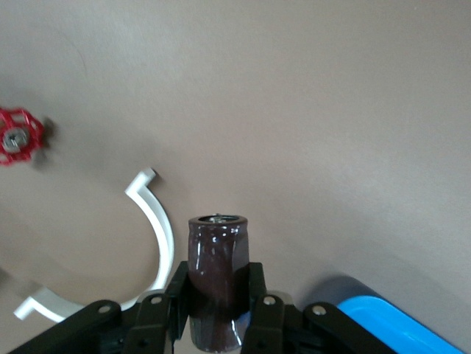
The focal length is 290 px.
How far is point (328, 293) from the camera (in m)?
0.306
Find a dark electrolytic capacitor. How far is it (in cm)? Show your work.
Position in the image: (218, 240)
Edges: (192, 283), (247, 283)
Size in pixels = 247 - 192 = 55 px
Physical size ≈ 2.6 cm
Depth = focal length * physical size / size in pixels = 290 * 2.6 / 55 = 13.7 cm
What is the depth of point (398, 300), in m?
0.308
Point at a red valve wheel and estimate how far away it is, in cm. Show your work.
Position in the image: (22, 130)
Edges: (22, 108), (22, 161)
Size in pixels = 161 - 108 = 53 px
Physical size ≈ 4.6 cm
Depth = focal length * physical size / size in pixels = 290 * 4.6 / 53 = 25.2 cm
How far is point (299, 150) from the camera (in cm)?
27.6
